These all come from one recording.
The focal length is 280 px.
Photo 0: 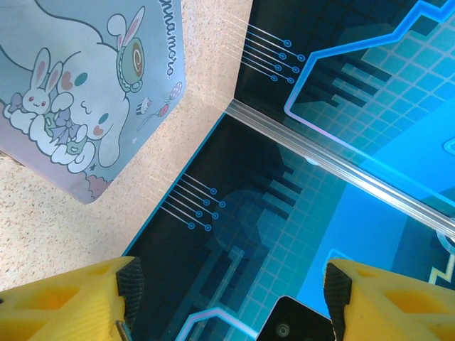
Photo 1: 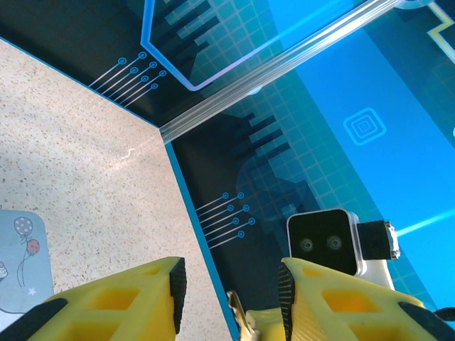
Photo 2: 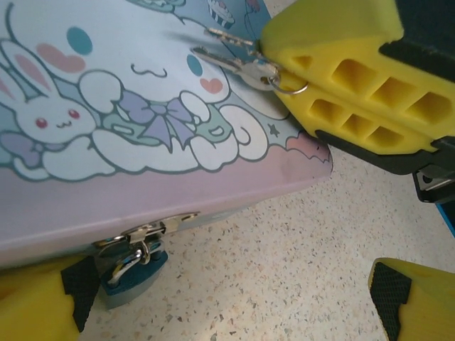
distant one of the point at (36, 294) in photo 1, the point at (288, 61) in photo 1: The point at (288, 61) in photo 1.
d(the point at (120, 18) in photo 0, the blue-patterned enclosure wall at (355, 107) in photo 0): 0.605 m.
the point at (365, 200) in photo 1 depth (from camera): 0.622 m.
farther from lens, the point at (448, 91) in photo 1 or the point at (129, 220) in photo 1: The point at (448, 91) in photo 1.
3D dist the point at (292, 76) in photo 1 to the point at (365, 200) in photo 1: 0.369 m.
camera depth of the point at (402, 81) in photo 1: 0.640 m.
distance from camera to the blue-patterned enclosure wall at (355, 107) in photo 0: 0.626 m.
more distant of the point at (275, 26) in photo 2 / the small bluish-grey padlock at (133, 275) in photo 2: The small bluish-grey padlock at (133, 275) in photo 2.
